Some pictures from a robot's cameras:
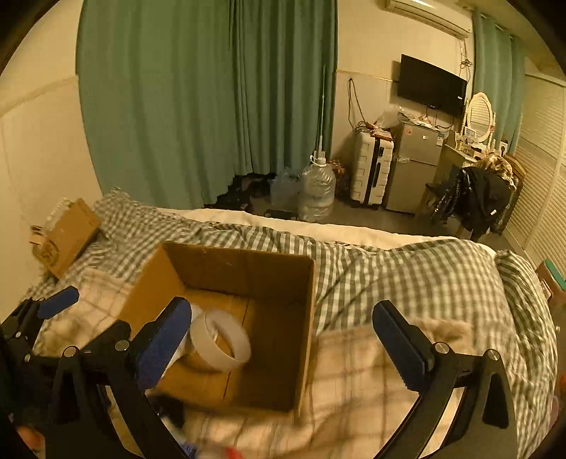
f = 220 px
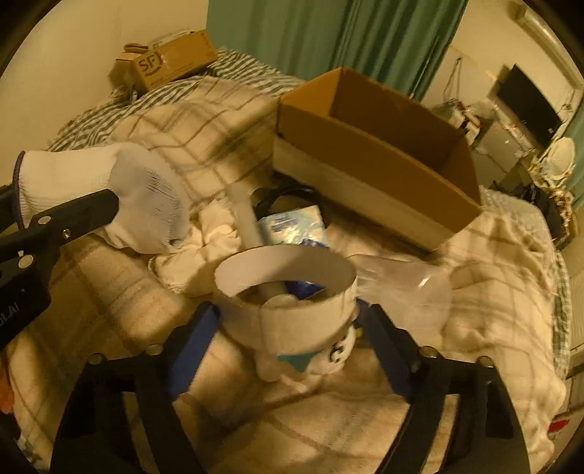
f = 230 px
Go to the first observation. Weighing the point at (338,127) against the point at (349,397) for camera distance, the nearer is the point at (349,397).
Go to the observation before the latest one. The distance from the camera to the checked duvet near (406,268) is 0.32 m.
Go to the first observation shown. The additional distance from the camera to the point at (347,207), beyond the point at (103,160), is 1.20 m.
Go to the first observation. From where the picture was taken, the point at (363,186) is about 1.69 m away.
